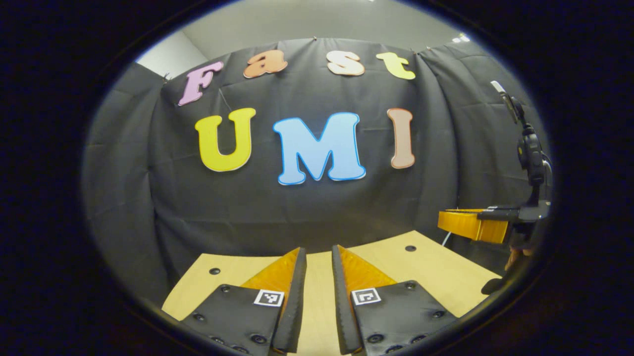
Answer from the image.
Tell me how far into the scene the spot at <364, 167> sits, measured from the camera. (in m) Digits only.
0.465
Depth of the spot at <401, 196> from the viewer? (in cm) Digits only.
50.0
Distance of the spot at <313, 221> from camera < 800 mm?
Yes
